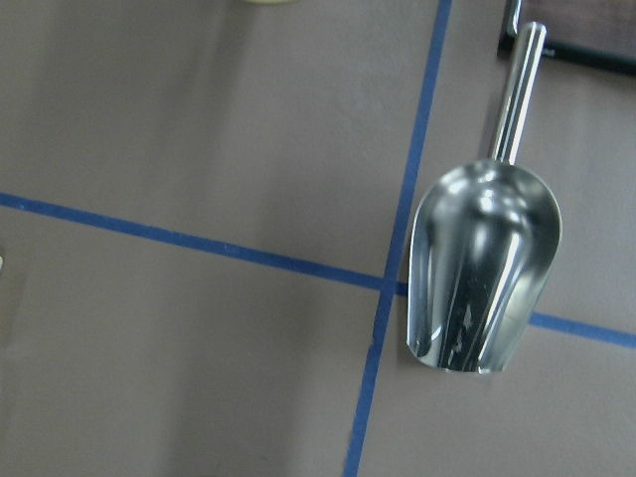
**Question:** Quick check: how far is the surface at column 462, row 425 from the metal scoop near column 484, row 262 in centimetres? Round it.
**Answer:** 12 cm.

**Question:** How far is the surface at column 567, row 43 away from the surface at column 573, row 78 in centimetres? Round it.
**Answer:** 3 cm.

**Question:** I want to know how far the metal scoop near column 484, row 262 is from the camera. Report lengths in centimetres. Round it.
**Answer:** 32 cm.

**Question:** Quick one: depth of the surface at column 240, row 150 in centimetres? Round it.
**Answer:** 36 cm.

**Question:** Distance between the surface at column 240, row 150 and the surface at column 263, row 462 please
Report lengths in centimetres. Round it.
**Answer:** 23 cm.

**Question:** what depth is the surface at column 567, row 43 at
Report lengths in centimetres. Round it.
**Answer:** 36 cm.

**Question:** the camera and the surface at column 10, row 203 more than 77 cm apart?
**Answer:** No.

